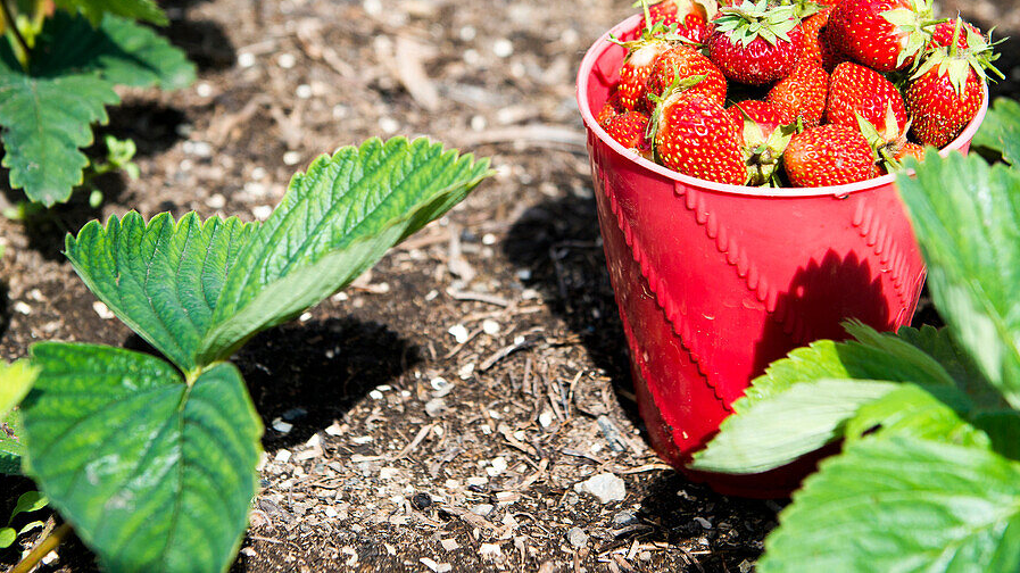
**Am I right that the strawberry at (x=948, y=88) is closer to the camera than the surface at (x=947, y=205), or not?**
no

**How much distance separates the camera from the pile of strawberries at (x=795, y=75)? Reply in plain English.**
The z-distance from the camera to the pile of strawberries at (x=795, y=75) is 50.0 cm.

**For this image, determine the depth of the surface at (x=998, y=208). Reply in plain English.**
In this image, the depth of the surface at (x=998, y=208) is roughly 41.9 cm.

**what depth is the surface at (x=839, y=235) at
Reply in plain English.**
In this image, the depth of the surface at (x=839, y=235) is roughly 47.3 cm.

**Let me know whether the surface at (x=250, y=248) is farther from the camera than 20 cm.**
yes

